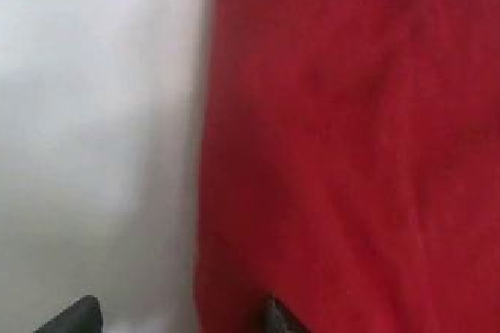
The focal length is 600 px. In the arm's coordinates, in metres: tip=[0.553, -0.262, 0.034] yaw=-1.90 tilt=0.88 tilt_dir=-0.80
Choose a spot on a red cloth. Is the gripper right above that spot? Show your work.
Red cloth: at (446, 136)
Where the gripper would land: (160, 299)
Gap right in the image ≈ 0.089 m
Gap up in the image ≈ 0.045 m
Image right, in the arm's axes = (cos(yaw), sin(yaw)) = (cos(-1.90), sin(-1.90)) = (-0.323, -0.946)
Image up, in the arm's axes = (-sin(yaw), cos(yaw)) = (0.946, -0.323)
Move = gap right * image right + gap up * image up = 0.089 * (-0.323, -0.946) + 0.045 * (0.946, -0.323) = (0.014, -0.099) m
Target = tip + move = (0.553, -0.262) + (0.014, -0.099) = (0.567, -0.361) m
Length of the move = sqrt(0.014^2 + (-0.099)^2) = 0.100 m
Lined up (within 0.02 m)? 0.100 >= 0.02, so no
